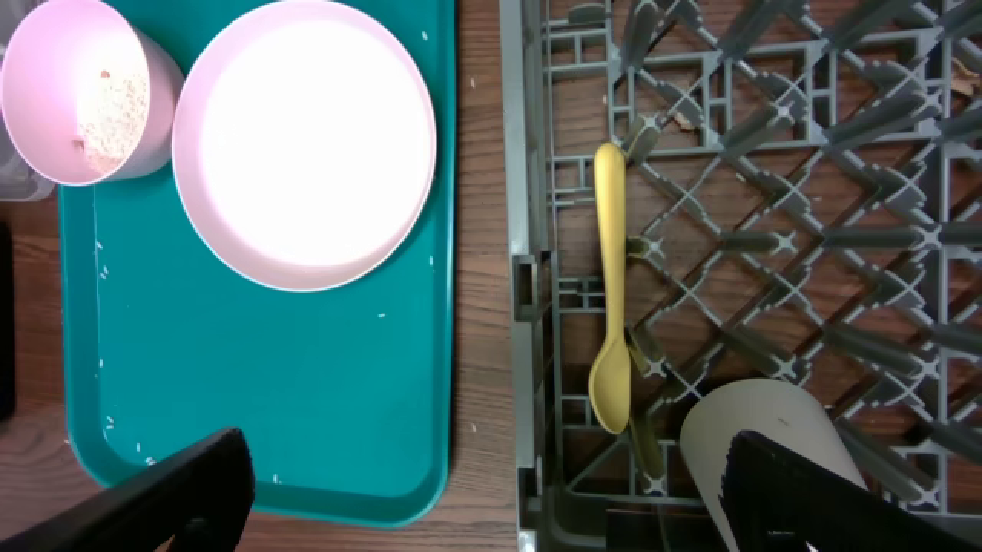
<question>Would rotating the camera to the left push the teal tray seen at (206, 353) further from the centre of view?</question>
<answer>no</answer>
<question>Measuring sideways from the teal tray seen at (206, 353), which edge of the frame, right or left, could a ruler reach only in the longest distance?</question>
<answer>right</answer>
